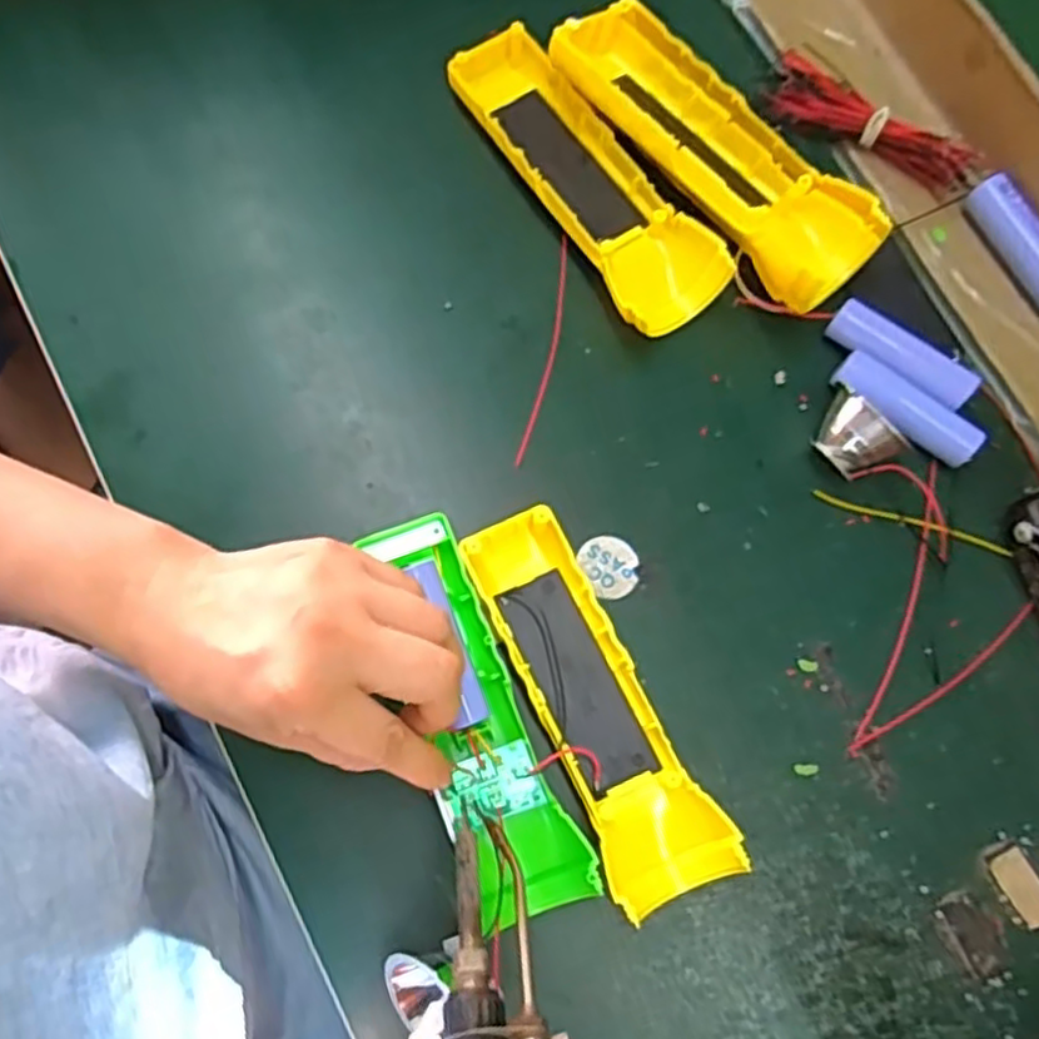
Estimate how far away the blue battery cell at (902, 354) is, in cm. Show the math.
Edge pixels: (834, 313), (972, 396)
Actual size ≈ 7.0 cm
Apparent size = √((972 - 834)² + (396 - 313)²) = 161 px
Focal length ≈ 830 px
Distance = focal length × actual size / apparent size = 830 × 7.0 / 161 = 36.1 cm
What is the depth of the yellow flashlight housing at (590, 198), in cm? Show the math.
Edge pixels: (457, 51), (702, 313)
Actual size ≈ 16.4 cm
Apparent size = √((702 - 457)² + (313 - 51)²) = 359 px
Distance = focal length × actual size / apparent size = 830 × 16.4 / 359 = 37.9 cm
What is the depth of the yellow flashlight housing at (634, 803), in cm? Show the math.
Edge pixels: (504, 520), (687, 894)
Actual size ≈ 16.8 cm
Apparent size = √((687 - 504)² + (894 - 520)²) = 416 px
Distance = focal length × actual size / apparent size = 830 × 16.8 / 416 = 33.5 cm
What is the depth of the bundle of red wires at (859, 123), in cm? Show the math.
Edge pixels: (772, 80), (972, 181)
Actual size ≈ 10.3 cm
Apparent size = √((972 - 772)² + (181 - 80)²) = 224 px
Distance = focal length × actual size / apparent size = 830 × 10.3 / 224 = 38.2 cm
